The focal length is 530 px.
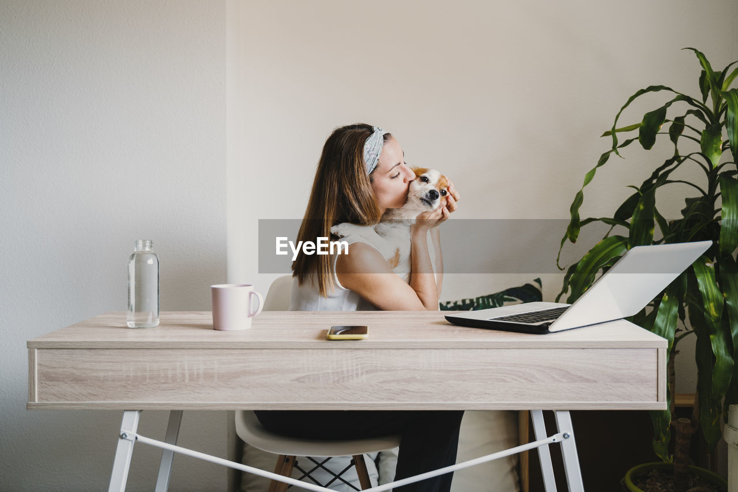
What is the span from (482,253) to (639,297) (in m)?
1.05

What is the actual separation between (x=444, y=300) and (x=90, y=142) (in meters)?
1.36

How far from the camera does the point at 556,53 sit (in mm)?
2037

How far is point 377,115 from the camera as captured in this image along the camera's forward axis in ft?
6.70

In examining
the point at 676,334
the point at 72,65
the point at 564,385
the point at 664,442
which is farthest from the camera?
the point at 676,334

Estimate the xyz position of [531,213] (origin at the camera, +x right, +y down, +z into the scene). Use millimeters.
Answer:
(637, -126, 2061)

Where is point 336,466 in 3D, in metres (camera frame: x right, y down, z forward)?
(-0.11, 0.73, 1.73)

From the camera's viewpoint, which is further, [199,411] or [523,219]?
[523,219]

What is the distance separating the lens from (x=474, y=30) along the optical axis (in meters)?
2.04

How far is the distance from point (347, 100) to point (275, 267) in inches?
27.9

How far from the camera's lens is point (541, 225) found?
6.76 feet

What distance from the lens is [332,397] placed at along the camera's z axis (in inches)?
35.7

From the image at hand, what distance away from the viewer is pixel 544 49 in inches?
80.2

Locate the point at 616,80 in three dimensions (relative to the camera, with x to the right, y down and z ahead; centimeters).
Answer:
(95, -64, 203)

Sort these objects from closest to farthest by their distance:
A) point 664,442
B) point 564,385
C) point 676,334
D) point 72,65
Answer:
point 564,385 < point 664,442 < point 72,65 < point 676,334

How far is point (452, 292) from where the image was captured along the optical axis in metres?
2.09

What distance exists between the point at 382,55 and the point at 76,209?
1215mm

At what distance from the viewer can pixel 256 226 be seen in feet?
6.71

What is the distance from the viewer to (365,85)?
2.04 metres

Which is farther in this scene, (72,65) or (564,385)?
(72,65)

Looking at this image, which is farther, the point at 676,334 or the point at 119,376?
the point at 676,334

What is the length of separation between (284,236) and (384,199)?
526mm

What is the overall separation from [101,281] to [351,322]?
100 centimetres
